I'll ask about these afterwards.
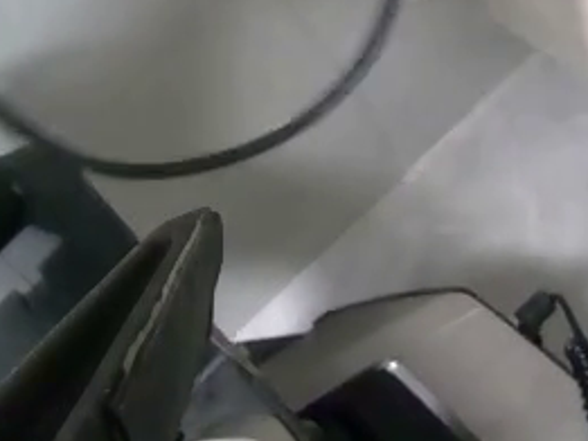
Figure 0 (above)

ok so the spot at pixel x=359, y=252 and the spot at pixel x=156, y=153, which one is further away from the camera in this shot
spot at pixel x=359, y=252
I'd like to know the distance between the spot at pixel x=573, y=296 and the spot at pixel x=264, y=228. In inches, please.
15.4
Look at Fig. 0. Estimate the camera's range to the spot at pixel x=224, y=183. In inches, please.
34.3
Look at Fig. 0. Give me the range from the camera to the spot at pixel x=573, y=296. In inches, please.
33.5
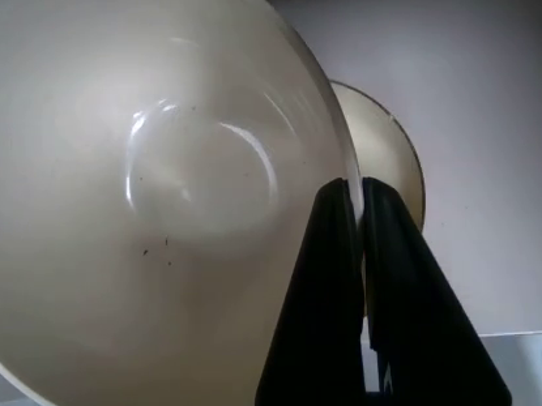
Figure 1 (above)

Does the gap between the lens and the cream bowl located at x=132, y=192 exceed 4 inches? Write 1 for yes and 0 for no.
1
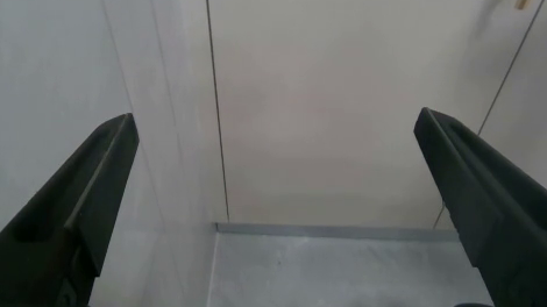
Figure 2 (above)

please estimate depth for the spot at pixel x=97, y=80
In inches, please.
9.0
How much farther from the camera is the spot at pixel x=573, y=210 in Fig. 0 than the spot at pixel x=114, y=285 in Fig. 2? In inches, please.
23.8
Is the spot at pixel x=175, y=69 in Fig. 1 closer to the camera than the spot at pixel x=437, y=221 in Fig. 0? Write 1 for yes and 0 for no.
1
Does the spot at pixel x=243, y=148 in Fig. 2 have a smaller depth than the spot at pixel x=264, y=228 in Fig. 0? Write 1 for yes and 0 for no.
1
